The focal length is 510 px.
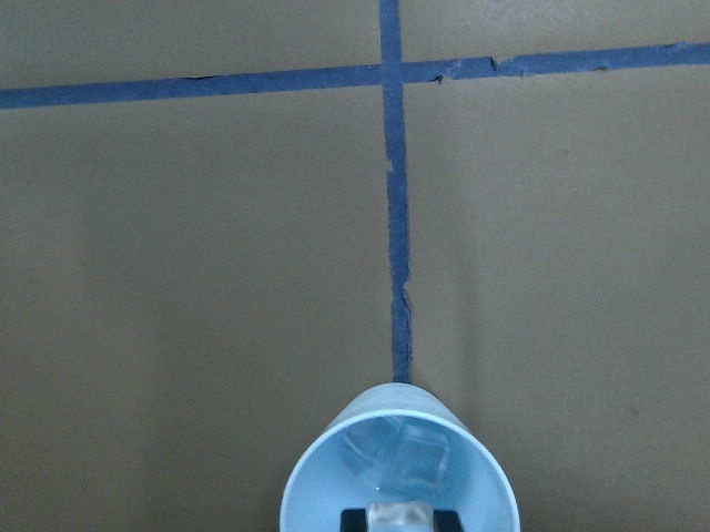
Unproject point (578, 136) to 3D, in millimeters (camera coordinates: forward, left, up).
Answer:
(240, -104, 60)

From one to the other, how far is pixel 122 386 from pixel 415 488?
152 millimetres

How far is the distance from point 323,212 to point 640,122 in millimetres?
154

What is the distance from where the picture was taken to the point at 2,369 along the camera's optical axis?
26.0 cm

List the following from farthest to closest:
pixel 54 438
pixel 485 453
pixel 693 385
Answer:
1. pixel 54 438
2. pixel 693 385
3. pixel 485 453

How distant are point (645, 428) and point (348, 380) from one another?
14.0cm

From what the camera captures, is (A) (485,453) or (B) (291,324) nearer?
(A) (485,453)

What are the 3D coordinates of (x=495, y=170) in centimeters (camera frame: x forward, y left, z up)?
(24.3, -6.6, 4.5)

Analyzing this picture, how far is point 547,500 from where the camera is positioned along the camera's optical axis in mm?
242

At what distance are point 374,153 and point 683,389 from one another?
182 millimetres

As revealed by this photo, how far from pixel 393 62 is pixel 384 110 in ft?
0.08

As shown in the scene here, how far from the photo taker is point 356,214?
24.8 centimetres

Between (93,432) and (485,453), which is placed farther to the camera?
(93,432)

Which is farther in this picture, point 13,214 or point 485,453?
point 13,214

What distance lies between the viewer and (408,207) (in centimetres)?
24.6

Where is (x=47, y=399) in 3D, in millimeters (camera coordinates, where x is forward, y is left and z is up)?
(259, 156, -68)

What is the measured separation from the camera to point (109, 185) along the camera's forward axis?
0.840 feet

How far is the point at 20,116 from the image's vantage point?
0.26 m

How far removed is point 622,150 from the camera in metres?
0.24

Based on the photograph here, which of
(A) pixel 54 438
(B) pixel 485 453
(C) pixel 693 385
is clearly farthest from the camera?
(A) pixel 54 438

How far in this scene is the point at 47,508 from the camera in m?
0.26

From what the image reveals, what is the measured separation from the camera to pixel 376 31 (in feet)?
0.81

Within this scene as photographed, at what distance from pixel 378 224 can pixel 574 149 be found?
9.8cm
